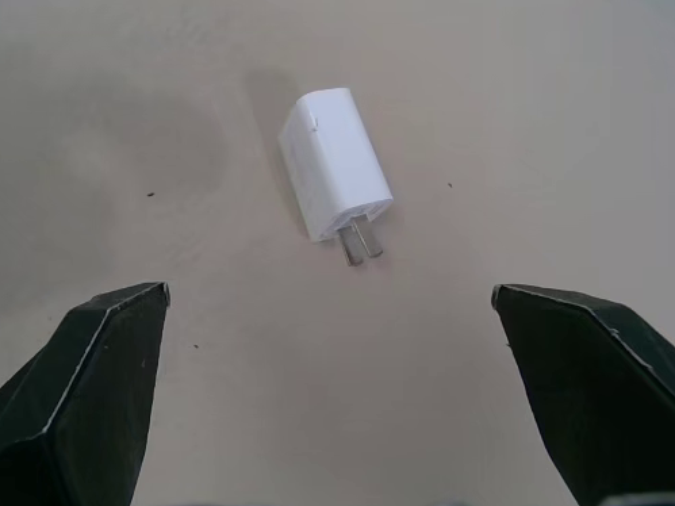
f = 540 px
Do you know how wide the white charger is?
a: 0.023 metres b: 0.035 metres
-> b: 0.035 metres
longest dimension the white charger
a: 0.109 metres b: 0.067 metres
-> b: 0.067 metres
